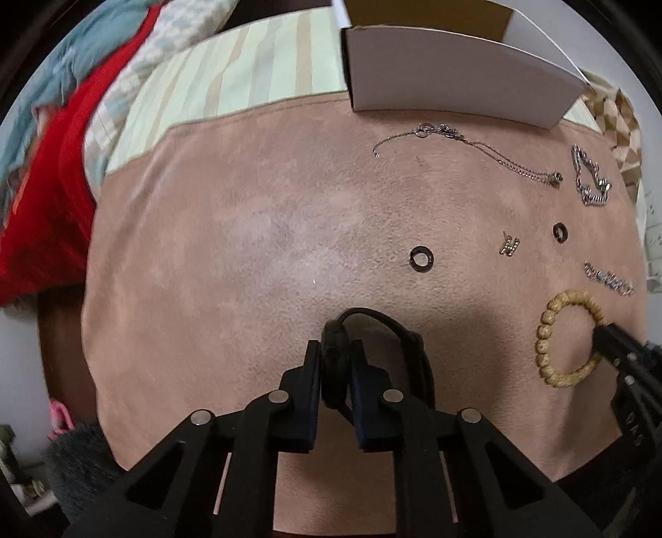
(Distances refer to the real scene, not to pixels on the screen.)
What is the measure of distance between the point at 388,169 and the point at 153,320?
0.607 feet

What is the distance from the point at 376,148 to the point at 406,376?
0.444 ft

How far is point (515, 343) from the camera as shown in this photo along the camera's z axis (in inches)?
4.64

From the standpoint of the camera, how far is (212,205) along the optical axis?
0.490ft

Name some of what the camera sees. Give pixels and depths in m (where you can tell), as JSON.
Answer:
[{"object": "black watch-like band", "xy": [375, 331]}, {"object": "pink mat", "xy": [232, 257], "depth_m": 0.143}]

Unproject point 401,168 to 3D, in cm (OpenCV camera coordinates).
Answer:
(4.1, -6.8, 13.8)

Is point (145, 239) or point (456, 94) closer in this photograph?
point (456, 94)

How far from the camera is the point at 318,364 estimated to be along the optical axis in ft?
0.330

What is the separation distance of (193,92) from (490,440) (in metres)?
0.323

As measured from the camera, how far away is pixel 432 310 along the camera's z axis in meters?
0.127

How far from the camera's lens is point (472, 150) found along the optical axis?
0.135m

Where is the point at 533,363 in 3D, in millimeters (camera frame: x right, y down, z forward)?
(125, 51, 114)

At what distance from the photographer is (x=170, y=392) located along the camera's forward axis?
0.137 m

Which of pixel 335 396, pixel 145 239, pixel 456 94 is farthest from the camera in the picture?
pixel 145 239

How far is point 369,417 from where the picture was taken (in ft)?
0.237

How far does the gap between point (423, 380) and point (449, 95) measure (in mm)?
181

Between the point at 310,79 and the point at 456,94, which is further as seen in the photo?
the point at 310,79

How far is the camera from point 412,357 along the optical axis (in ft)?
0.386
